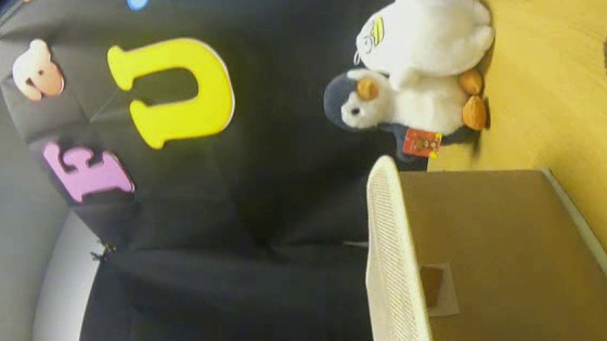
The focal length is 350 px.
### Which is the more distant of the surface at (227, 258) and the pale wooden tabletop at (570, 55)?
surface at (227, 258)

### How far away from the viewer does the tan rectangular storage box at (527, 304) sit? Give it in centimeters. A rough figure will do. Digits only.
15

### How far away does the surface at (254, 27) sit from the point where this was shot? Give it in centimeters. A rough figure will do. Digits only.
66

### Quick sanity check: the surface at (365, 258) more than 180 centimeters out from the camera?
No.

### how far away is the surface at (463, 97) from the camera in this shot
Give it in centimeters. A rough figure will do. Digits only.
44

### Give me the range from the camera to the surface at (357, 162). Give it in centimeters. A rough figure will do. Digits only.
89

